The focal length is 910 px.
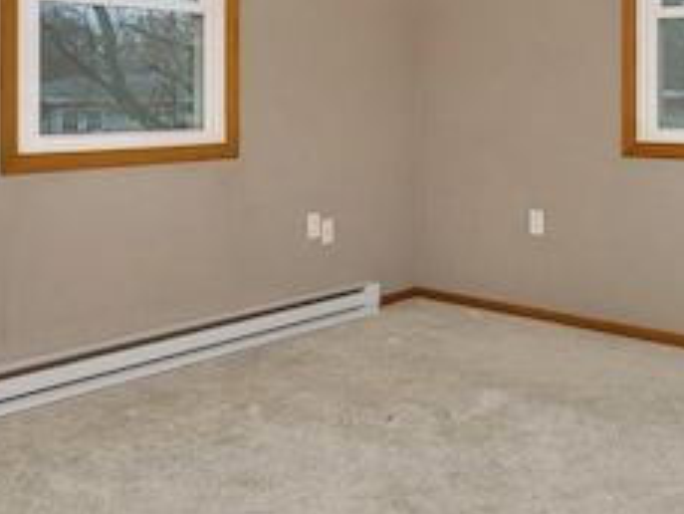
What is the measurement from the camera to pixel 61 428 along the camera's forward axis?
3102 mm

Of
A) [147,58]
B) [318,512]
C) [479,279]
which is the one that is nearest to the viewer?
[318,512]

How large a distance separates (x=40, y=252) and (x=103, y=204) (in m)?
0.29

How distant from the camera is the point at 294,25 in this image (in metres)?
4.09

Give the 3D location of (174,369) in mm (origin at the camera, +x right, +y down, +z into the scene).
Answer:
(-628, 406, 3675)

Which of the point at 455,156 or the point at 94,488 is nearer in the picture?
the point at 94,488

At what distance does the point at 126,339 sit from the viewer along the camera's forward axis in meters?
3.63

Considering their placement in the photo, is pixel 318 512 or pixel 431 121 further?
pixel 431 121

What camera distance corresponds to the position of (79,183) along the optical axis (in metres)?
3.46

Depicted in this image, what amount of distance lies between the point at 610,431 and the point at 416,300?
191 centimetres

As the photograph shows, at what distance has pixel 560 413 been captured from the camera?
3118mm

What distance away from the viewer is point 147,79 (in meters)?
3.70

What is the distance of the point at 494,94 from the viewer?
4367mm

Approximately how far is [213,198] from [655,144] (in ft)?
6.26

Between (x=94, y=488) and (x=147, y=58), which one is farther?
(x=147, y=58)

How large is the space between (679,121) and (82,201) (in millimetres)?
2469

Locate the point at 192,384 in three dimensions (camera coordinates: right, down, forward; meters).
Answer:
(-0.53, 0.44, 3.51)

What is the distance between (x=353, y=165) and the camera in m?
4.45

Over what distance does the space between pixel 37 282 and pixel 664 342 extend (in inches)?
99.1

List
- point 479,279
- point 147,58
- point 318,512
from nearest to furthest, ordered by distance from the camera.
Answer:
1. point 318,512
2. point 147,58
3. point 479,279

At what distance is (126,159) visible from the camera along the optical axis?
3576mm

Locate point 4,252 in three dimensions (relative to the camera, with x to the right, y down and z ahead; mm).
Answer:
(-1155, -35, 3289)

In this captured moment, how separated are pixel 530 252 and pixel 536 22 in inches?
43.2
